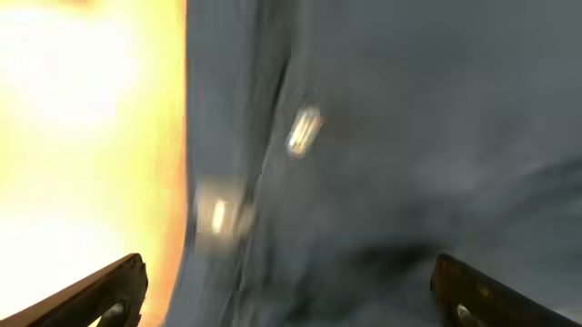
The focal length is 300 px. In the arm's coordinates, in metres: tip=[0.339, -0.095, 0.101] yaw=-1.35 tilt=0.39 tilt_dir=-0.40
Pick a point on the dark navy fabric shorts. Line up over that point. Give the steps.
Dark navy fabric shorts: pixel (410, 136)
Going straight down, the gripper lands at: (252, 188)
Gap right in the picture ≈ 0.125 m
Gap up in the picture ≈ 0.037 m
Picture right, in the arm's axes = (cos(yaw), sin(yaw)) = (cos(-1.35), sin(-1.35)) = (0.219, -0.976)
Picture up, in the arm's axes = (-sin(yaw), cos(yaw)) = (0.976, 0.219)
Move = gap right * picture right + gap up * picture up = 0.125 * (0.219, -0.976) + 0.037 * (0.976, 0.219) = (0.063, -0.114) m
Target = tip + move = (0.339, -0.095) + (0.063, -0.114) = (0.402, -0.209) m
Length of the move = sqrt(0.063^2 + (-0.114)^2) = 0.130 m
Lined up before the move (within 0.02 m)? 0.130 >= 0.02, so no
